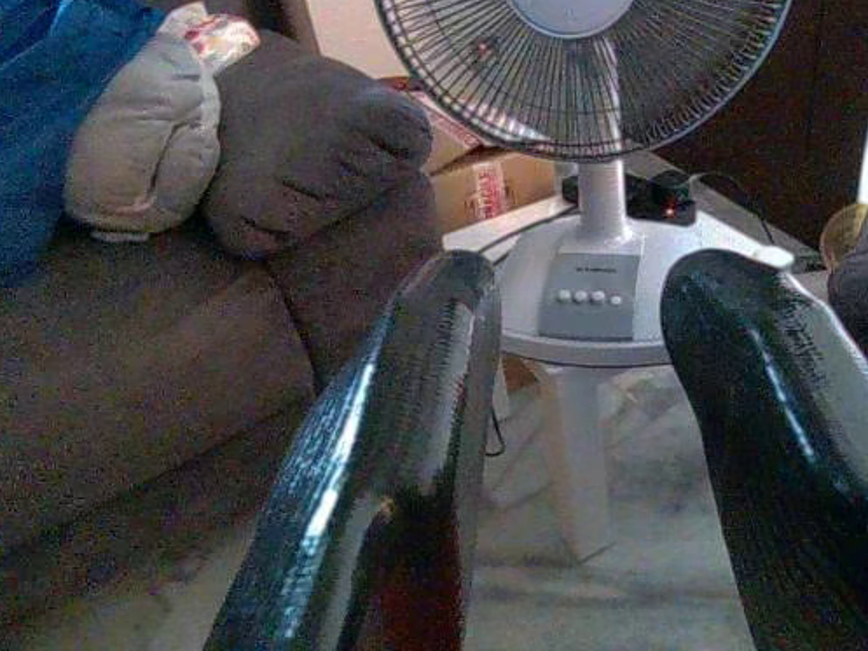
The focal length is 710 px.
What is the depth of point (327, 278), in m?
0.86
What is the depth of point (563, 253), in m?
0.82
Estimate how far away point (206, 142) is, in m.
0.82
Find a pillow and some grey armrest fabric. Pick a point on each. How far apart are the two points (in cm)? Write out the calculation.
Pillow: at (144, 154), depth ≈ 80.0 cm
Grey armrest fabric: at (318, 140), depth ≈ 80.1 cm
Gap in the image plane ≈ 19.9 cm
Depth gap = 80.1 − 80.0 = 0.1 cm
Distance = √(gap in the image plane² + depth gap²) = √(19.9² + 0.1²) = 19.9 cm
